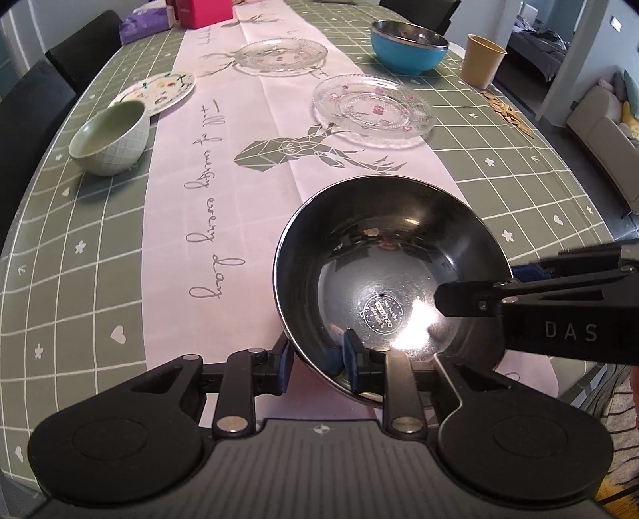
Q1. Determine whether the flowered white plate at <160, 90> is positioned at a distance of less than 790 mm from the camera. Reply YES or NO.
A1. YES

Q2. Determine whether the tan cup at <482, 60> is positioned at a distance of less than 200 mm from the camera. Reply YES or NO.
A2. NO

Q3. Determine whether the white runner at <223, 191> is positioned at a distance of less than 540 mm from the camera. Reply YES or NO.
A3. YES

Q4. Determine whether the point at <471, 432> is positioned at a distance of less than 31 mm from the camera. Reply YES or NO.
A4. NO

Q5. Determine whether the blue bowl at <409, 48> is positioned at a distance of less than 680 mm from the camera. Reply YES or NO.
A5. YES

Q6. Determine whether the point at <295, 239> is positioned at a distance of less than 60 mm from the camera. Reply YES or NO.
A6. NO

